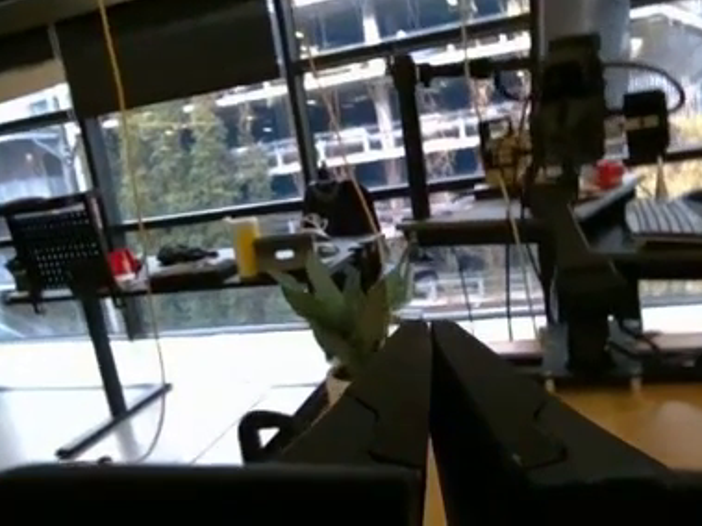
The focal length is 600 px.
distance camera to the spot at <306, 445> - 0.06 m
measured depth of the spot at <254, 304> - 3.80 m
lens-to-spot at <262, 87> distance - 3.54 m
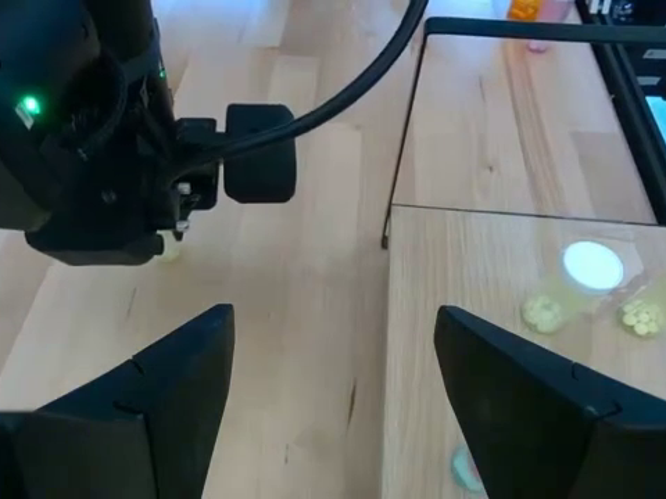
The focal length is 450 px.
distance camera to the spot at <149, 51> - 0.19 m
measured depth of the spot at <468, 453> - 0.23 m
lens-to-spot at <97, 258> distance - 0.19 m
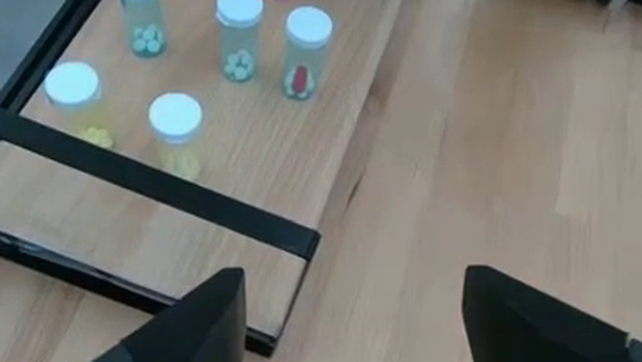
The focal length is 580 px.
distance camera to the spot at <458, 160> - 0.44 m
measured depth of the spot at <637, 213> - 0.44 m
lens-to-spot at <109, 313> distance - 0.35 m
